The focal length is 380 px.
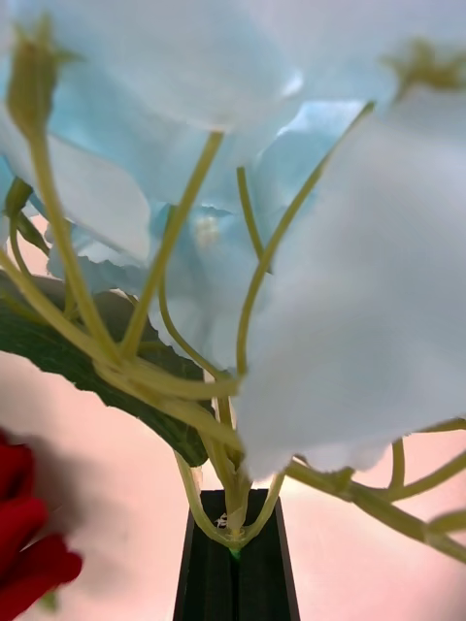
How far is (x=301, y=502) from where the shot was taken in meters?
0.14

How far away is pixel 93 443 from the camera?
0.490 ft

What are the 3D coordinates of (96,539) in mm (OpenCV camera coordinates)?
(-53, 92, 152)

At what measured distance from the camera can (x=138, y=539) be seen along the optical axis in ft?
0.49

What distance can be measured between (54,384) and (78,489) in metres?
0.04

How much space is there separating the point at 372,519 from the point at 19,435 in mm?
140

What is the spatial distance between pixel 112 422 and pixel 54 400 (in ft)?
0.08

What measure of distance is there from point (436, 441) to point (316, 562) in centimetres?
6.2

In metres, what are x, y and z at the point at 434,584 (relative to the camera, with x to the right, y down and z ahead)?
(0.072, 0.096, 0.132)

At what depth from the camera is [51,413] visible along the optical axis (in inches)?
5.95

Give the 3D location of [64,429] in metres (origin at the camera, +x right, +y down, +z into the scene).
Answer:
(-0.065, 0.047, 0.151)

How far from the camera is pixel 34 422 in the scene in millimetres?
153

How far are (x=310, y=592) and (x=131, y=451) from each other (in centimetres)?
8.4

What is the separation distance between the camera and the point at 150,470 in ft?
0.48

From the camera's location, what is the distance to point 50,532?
0.16 meters

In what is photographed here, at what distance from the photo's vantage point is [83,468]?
0.494 feet

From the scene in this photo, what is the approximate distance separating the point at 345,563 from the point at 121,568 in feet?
0.28

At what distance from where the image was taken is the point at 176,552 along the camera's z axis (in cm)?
14.7
